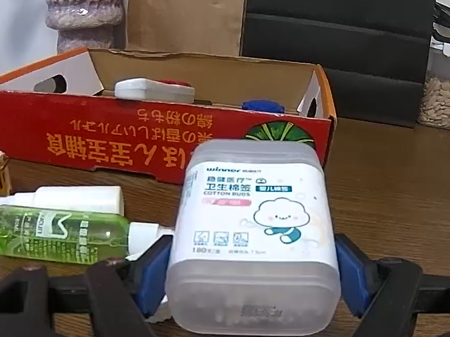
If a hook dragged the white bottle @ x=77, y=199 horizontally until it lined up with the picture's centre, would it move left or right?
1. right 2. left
1. right
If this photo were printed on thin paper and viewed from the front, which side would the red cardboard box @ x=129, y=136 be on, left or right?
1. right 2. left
2. left
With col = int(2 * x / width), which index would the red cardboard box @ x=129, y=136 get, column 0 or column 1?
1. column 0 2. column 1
1. column 0
